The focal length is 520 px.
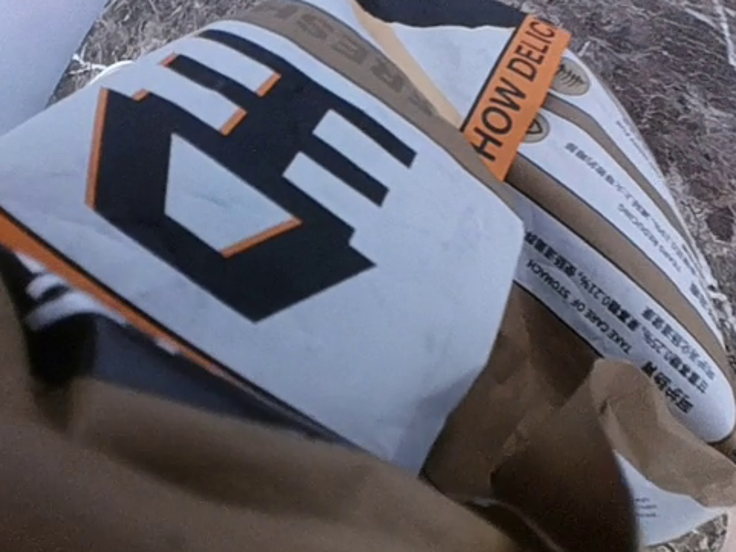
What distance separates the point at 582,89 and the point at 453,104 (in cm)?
3.9

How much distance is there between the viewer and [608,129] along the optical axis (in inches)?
4.63

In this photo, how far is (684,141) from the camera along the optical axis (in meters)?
0.24

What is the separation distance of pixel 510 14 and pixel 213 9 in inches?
14.23

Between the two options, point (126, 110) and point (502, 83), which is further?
point (502, 83)

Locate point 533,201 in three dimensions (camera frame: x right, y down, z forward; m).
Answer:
(0.035, -0.016, 0.107)

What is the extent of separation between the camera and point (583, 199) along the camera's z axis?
107 millimetres

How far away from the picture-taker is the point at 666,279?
10.4 centimetres

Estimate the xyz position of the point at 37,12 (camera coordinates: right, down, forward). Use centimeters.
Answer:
(-36.2, -29.9, 45.3)

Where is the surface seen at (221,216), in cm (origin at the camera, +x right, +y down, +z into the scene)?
(-1.9, -0.8, 6.6)

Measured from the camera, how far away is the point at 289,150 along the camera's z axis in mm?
74

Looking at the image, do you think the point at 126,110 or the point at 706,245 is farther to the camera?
the point at 706,245

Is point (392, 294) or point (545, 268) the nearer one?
point (392, 294)

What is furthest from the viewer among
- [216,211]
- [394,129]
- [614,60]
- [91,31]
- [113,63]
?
[91,31]

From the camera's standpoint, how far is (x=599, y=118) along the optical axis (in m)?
0.12

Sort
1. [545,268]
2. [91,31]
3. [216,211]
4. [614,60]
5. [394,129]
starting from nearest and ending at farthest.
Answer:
[216,211] < [394,129] < [545,268] < [614,60] < [91,31]

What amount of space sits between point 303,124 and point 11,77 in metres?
0.60

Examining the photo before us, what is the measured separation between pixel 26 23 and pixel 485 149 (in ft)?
1.93

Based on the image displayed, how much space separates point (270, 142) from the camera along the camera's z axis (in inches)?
2.90

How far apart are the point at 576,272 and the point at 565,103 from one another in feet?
0.14

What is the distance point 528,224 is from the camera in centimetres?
10.7

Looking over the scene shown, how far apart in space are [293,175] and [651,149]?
0.24 m

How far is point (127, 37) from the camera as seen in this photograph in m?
0.45
